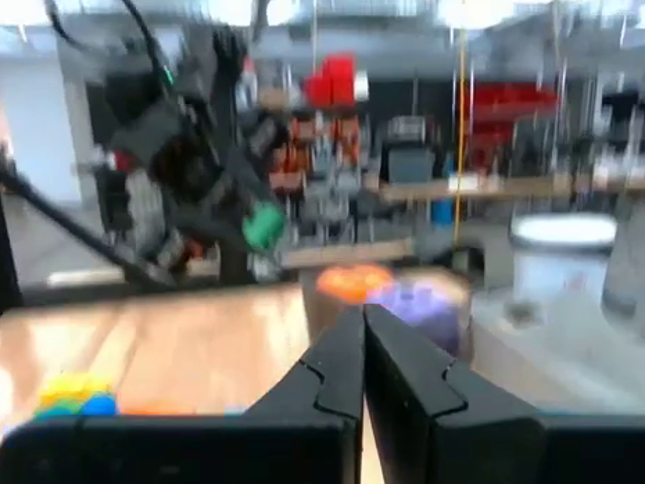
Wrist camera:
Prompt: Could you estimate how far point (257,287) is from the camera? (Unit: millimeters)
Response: It's 755 mm away.

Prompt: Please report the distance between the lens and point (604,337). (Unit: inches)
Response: The camera is 17.6 in from point (604,337).

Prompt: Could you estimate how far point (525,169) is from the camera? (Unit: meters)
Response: I'd say 2.701 m.

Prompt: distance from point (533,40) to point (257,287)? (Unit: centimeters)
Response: They're about 474.4 cm apart.

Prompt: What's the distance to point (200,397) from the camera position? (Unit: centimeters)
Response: The camera is 44.7 cm from point (200,397).

